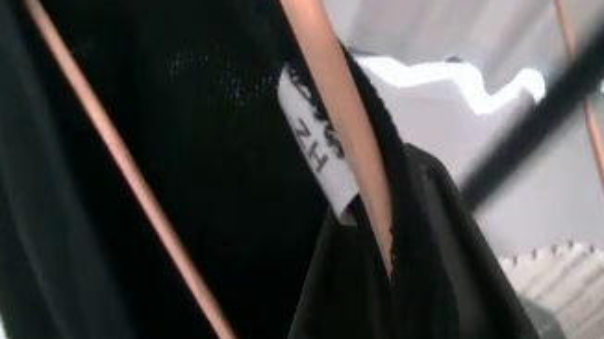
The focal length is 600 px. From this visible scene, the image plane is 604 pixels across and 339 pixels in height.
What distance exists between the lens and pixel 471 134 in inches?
54.67

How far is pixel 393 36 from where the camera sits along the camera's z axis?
1294 mm

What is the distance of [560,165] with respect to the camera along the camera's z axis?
55.65 inches

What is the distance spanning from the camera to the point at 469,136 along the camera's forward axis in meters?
1.39

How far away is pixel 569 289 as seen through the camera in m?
0.82

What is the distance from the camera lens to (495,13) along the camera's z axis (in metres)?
1.26

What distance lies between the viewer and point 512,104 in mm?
1452

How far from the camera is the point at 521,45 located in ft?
4.33

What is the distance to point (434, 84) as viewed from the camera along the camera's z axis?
1.43 m
